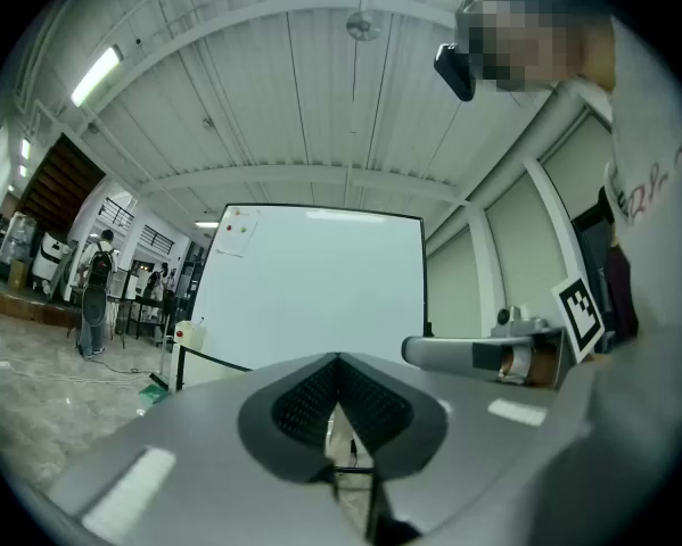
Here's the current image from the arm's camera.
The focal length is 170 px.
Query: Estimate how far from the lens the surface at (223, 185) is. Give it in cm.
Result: 210 cm
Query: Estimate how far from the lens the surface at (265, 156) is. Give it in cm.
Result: 165 cm
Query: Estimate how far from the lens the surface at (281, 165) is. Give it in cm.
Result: 176 cm
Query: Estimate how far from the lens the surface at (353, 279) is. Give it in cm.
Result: 74 cm
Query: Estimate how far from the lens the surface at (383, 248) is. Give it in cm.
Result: 78 cm
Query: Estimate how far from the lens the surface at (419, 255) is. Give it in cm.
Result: 77 cm
